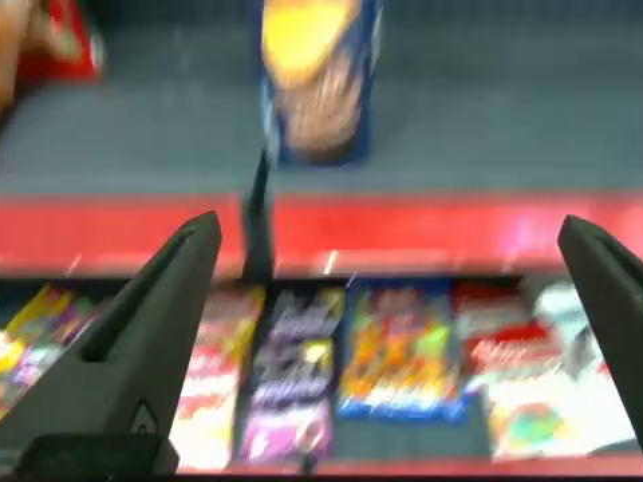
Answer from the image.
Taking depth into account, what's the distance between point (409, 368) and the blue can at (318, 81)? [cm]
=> Approx. 45.4 centimeters.
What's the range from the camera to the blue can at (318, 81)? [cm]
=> Approx. 21.8 centimeters.
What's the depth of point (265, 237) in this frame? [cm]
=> Approx. 26.0 centimeters.
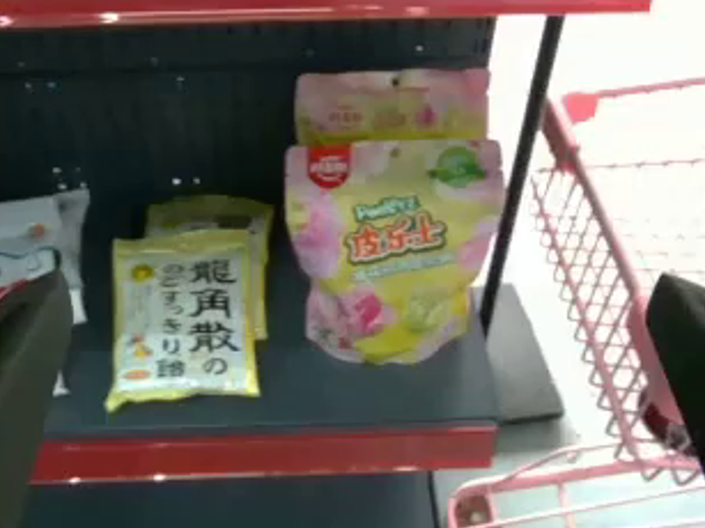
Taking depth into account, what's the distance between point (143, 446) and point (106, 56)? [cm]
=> Approx. 35.5 centimeters.
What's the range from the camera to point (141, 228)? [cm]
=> Approx. 78.4 centimeters.
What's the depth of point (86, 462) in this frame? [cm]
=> Approx. 62.6 centimeters.
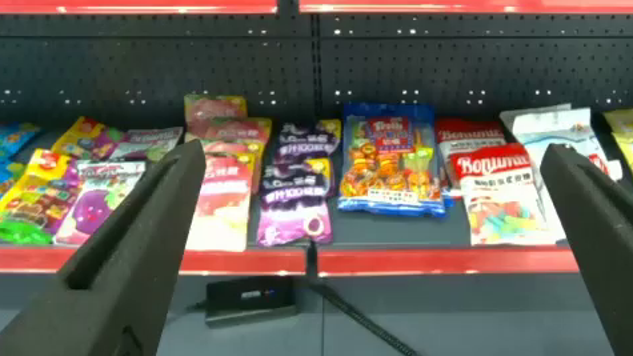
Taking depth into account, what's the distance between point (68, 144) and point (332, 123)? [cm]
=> Approx. 45.6 centimeters.
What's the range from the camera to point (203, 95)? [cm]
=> Approx. 78.4 centimeters.
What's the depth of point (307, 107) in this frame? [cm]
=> Approx. 79.8 centimeters.
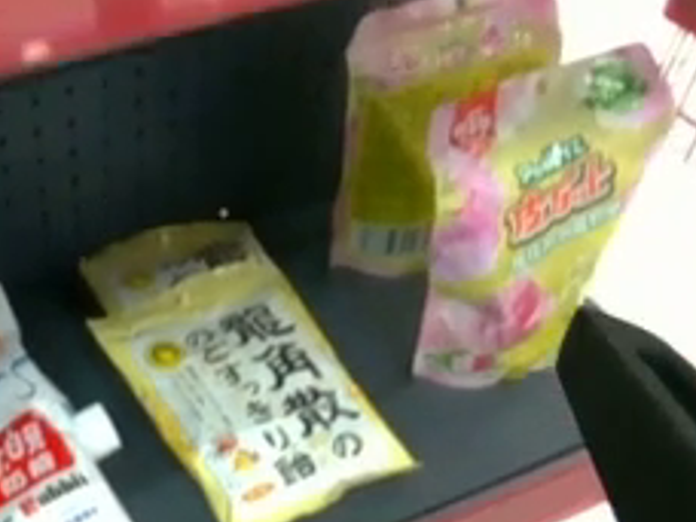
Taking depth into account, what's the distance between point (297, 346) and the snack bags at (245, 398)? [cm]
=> Approx. 5.7 centimeters.
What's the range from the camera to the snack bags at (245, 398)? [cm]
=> Approx. 62.2 centimeters.
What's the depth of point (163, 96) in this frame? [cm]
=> Approx. 67.6 centimeters.
